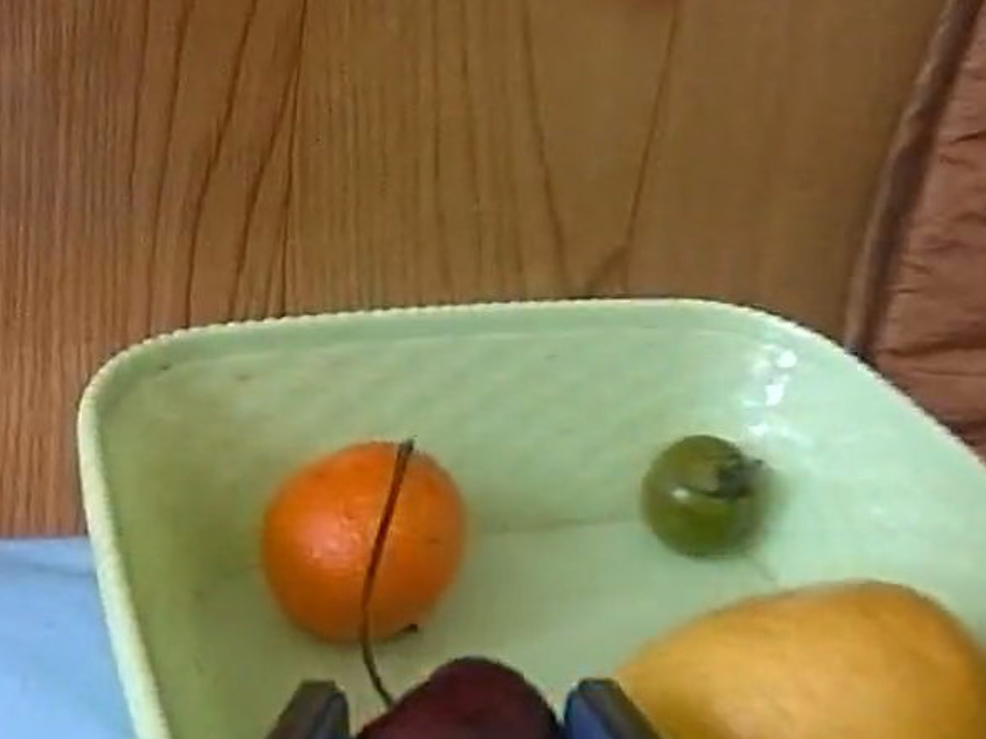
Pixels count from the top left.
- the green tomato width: 2.9 centimetres
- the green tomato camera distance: 28.1 centimetres
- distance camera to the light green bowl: 28.2 centimetres
